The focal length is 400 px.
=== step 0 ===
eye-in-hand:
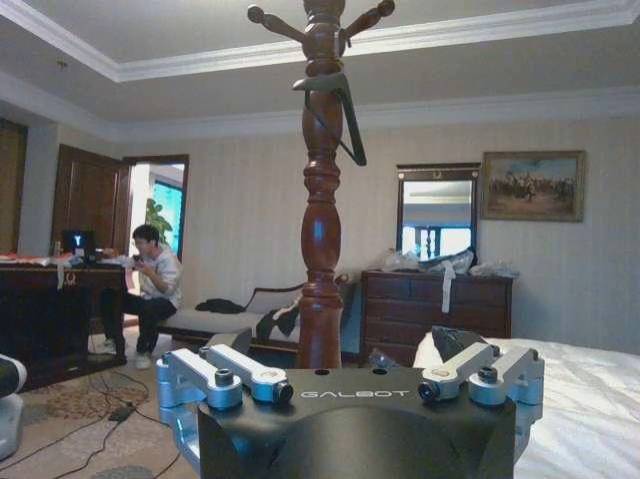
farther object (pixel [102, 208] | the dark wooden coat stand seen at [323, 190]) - pixel [102, 208]
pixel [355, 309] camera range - 3.73m
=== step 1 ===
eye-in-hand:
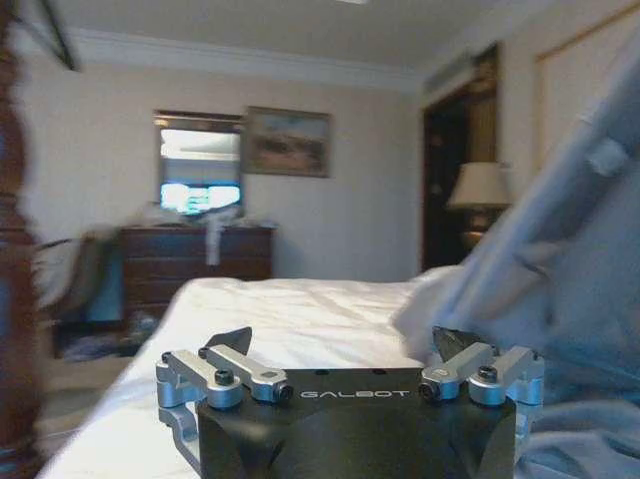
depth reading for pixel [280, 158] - 3.67m
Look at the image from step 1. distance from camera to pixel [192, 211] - 3.15m
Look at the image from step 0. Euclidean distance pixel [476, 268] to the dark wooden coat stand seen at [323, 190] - 2.68m
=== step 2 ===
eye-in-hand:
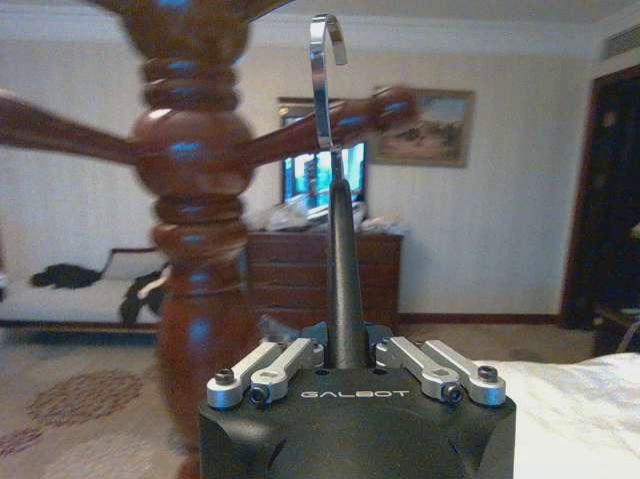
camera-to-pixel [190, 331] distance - 0.29m
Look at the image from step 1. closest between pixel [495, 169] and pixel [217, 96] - pixel [495, 169]
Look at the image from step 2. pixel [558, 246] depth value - 3.42m
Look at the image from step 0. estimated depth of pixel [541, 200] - 3.38m
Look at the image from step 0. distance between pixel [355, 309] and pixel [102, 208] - 3.02m
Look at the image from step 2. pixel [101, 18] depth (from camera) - 2.99m
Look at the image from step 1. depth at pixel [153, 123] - 3.39m
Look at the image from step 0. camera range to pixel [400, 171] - 3.69m
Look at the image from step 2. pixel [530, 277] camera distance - 3.46m
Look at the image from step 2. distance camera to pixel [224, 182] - 0.27m
